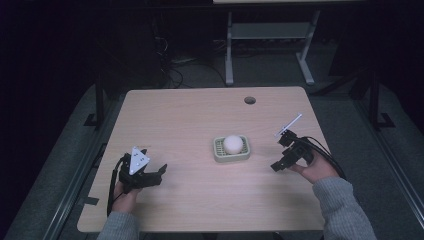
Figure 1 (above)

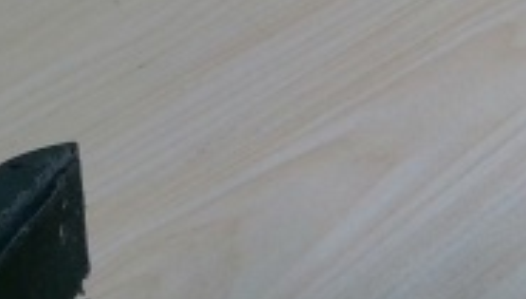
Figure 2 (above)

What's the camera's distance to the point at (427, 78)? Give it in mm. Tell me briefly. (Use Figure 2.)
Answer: The camera is 219 mm from the point at (427, 78).
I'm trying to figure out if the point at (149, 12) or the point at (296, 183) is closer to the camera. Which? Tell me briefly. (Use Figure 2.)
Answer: Should be the point at (296, 183).
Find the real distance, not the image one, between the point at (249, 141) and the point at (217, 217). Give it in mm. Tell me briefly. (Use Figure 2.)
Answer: Just about 32 mm.
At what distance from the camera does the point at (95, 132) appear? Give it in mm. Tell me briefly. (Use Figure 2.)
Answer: Close to 242 mm.
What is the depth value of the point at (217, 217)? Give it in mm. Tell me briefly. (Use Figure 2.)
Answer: Depth: 204 mm.
